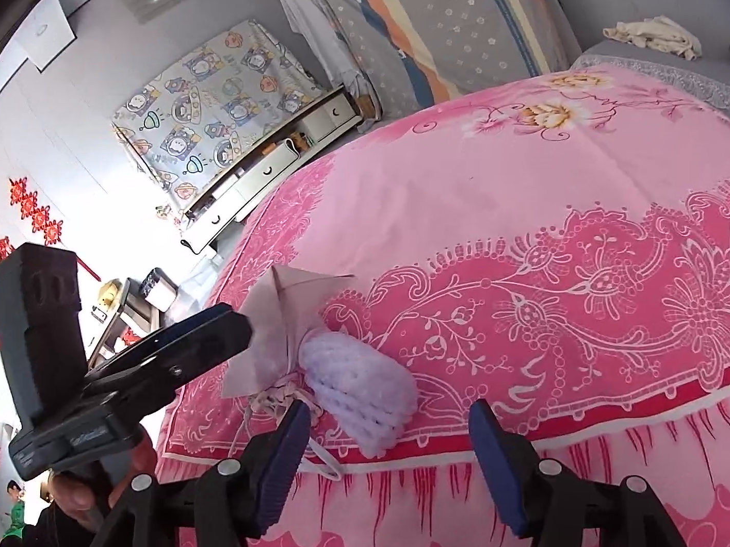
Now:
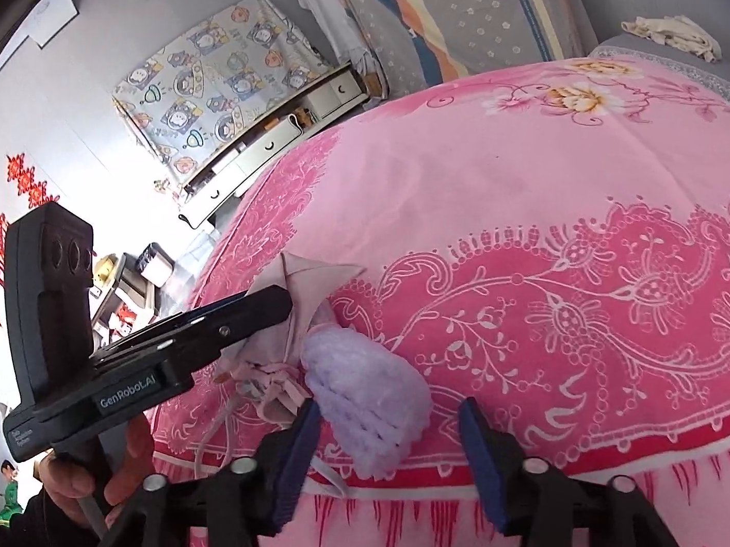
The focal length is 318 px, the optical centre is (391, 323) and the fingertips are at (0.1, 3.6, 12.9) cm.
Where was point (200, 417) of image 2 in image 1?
[215, 419]
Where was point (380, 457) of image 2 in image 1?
[381, 438]
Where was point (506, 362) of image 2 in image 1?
[476, 351]
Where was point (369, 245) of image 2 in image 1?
[361, 262]
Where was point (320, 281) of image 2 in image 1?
[314, 292]
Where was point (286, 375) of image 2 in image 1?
[289, 376]
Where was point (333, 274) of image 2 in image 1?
[326, 285]
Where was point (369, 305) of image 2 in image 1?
[359, 309]
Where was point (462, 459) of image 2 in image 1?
[437, 431]
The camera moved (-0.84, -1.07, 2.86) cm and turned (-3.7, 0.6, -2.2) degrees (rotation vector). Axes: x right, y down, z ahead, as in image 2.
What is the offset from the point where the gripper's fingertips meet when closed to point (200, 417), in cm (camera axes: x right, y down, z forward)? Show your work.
In image 1: (215, 419)
Lens distortion: too large to triangulate
Depth ≈ 18.5 cm
Right of the camera ≈ -13.3 cm
Down from the camera ≈ 6.6 cm
Offset = (right, down, depth) - fingertips = (-13.3, 6.6, 18.5) - (0.1, 3.6, 12.9) = (-13.4, 3.0, 5.6) cm
Would closing now pinch that exact spot? no
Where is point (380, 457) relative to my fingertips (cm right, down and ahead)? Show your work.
In image 1: (381, 438)
Lens distortion: too large to triangulate
Depth ≈ 11.0 cm
Right of the camera ≈ -0.4 cm
Down from the camera ≈ 5.0 cm
Offset = (right, down, depth) - fingertips = (-0.4, 5.0, 11.0) - (0.1, 3.6, 12.9) = (-0.5, 1.4, -1.9) cm
Would closing now pinch that exact spot? yes
